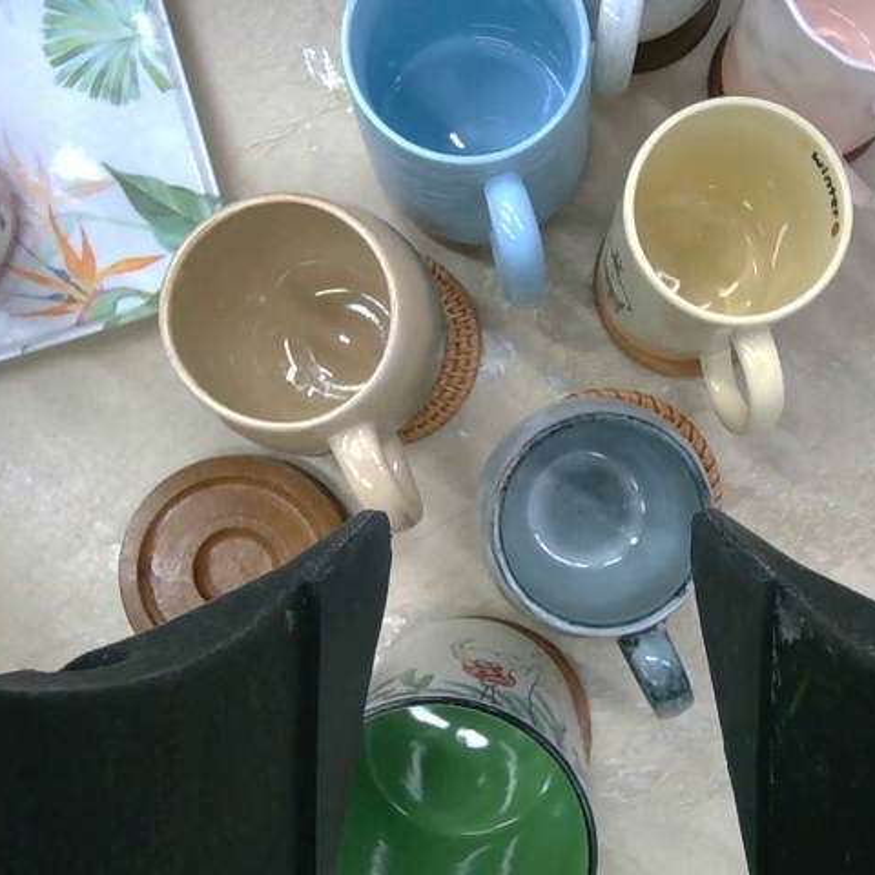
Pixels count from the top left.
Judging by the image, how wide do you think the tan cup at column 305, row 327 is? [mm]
Close to 102 millimeters.

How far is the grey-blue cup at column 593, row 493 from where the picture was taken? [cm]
Roughly 33.3 centimeters.

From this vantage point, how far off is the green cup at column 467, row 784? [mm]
Maybe 323 millimeters.

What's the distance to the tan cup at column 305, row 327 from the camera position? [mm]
The depth is 331 millimeters.

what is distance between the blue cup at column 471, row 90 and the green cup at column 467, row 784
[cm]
Straight line: 32.1 centimeters.

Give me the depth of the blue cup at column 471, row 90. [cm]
33.5 centimeters or so.

